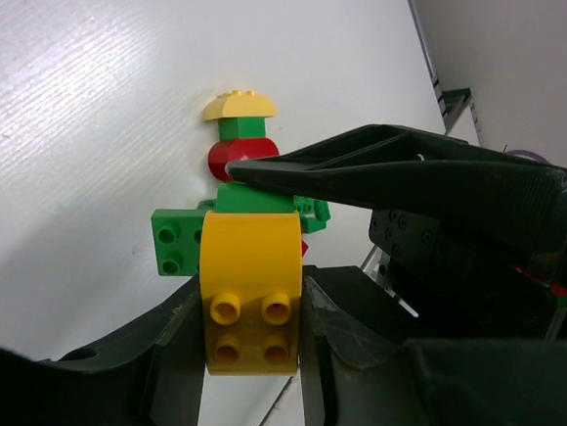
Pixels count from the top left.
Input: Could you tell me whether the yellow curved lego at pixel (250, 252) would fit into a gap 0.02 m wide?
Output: no
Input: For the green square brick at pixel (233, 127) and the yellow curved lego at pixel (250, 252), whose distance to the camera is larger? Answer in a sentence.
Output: Between the green square brick at pixel (233, 127) and the yellow curved lego at pixel (250, 252), the object deeper in the scene is the green square brick.
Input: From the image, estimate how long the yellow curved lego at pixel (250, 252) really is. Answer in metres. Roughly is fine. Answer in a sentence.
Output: The estimate for the length of the yellow curved lego at pixel (250, 252) is 0.06 m.
